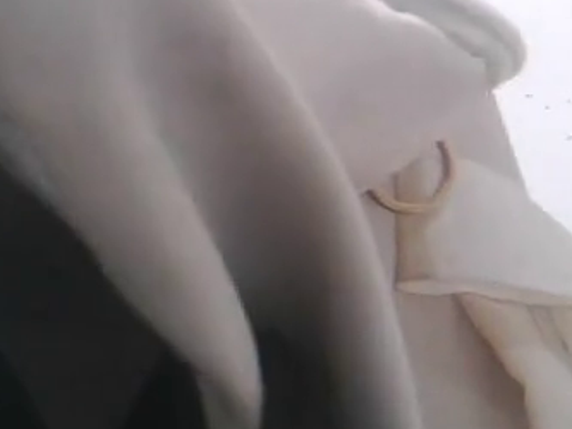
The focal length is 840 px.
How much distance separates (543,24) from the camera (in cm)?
55.1

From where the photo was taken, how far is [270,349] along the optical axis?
111 millimetres

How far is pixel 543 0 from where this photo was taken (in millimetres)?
569

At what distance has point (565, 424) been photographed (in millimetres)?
284

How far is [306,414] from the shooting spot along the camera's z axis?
0.094 meters
